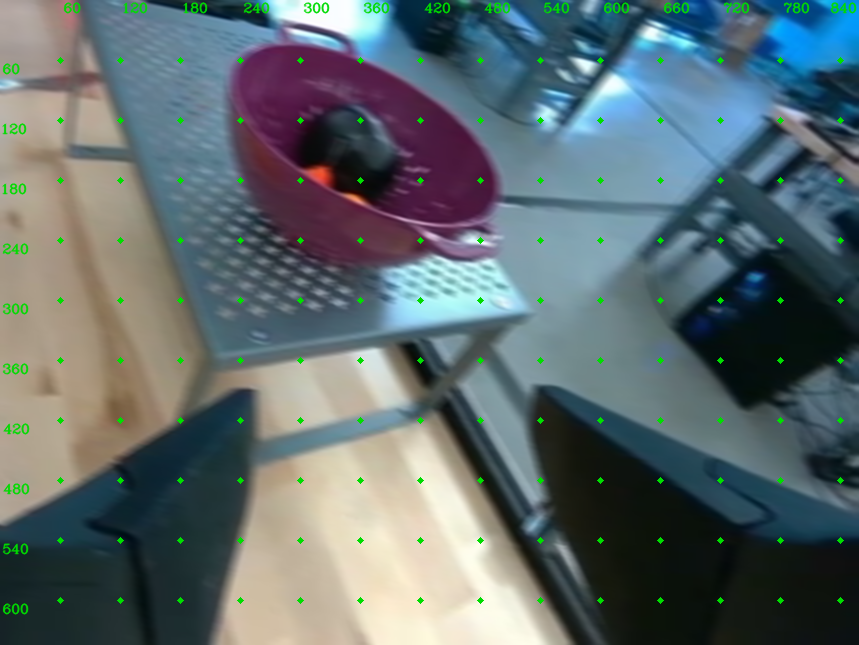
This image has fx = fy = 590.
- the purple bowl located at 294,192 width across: 14.9 cm
